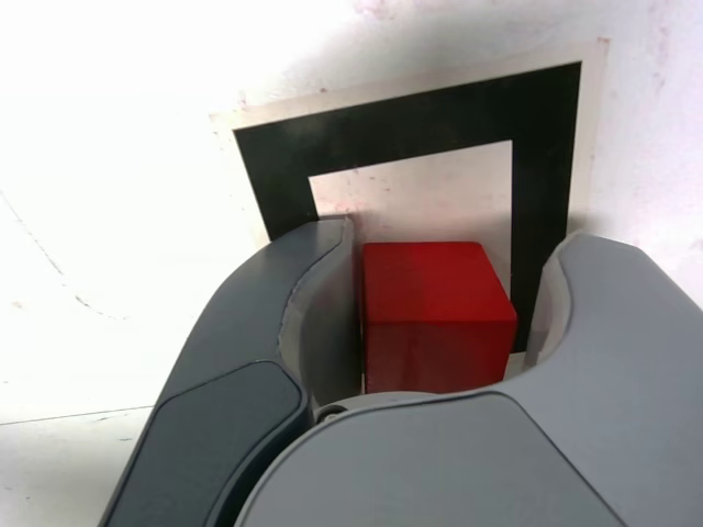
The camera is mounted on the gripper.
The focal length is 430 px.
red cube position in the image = (434, 313)
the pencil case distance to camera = no pencil case in view
